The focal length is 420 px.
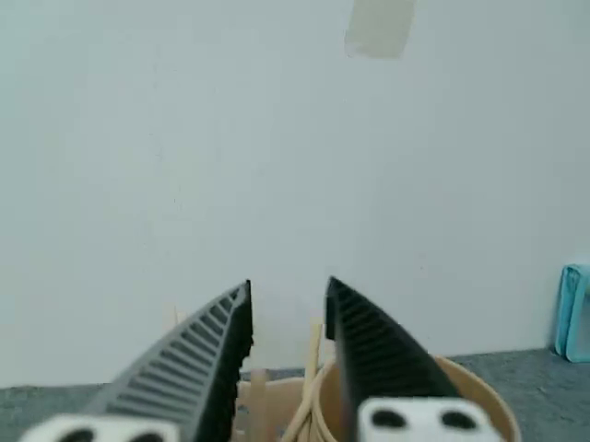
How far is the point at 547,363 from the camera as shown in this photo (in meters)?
0.48

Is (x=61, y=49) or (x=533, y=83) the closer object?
(x=61, y=49)

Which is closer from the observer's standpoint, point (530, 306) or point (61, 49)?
point (61, 49)

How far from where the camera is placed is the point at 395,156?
1.268 feet

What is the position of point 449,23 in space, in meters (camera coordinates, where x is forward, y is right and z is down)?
(0.355, 0.132, -0.169)

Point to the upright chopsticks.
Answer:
[314,367]

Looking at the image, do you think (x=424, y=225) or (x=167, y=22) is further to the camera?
(x=424, y=225)

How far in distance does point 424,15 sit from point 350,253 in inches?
8.70

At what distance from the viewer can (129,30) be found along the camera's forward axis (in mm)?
302

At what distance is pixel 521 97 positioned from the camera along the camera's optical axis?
393mm

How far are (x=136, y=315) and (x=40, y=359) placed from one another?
9.0 cm

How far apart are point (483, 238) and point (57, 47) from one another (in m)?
0.42

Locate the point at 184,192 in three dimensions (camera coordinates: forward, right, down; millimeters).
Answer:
(353, -92, -25)

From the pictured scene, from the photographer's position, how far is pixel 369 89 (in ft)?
1.18

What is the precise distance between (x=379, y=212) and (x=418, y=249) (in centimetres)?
6.3

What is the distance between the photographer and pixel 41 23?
0.29 meters

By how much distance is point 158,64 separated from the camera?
0.31m

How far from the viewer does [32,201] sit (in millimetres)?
323
